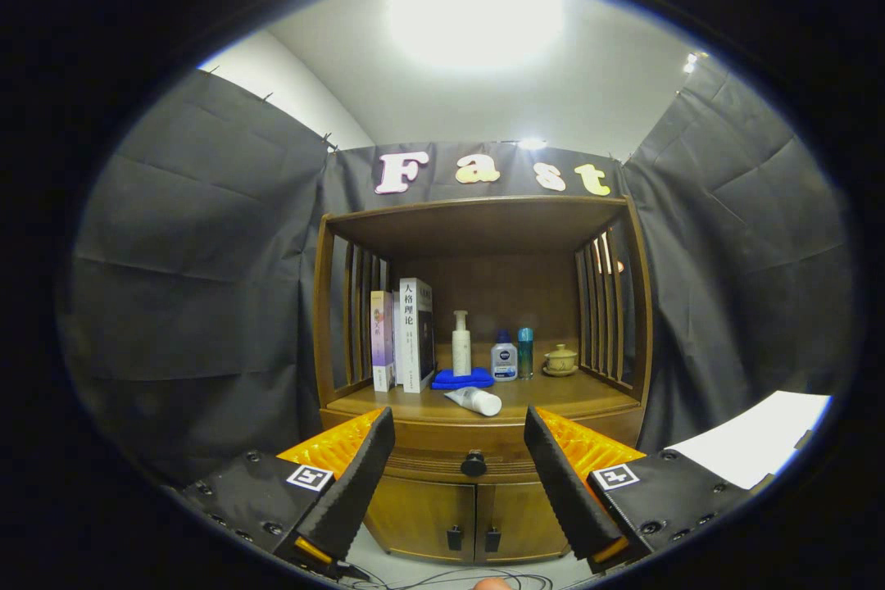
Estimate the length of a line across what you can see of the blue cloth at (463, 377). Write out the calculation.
Physical span ≈ 12.6 cm
Opposite edges: (434, 380), (492, 376)
Apparent span = √((492 − 434)² + (380 − 376)²) = 58 px
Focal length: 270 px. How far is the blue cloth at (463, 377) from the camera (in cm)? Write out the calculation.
Distance = focal length × physical span / apparent span = 270 × 12.6 / 58 = 58.7 cm
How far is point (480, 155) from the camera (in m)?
1.328
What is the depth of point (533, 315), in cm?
71.4
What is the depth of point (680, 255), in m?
0.996
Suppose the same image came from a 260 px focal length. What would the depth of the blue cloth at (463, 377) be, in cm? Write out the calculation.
Distance = focal length × physical span / apparent span = 260 × 12.6 / 58 = 56.5 cm
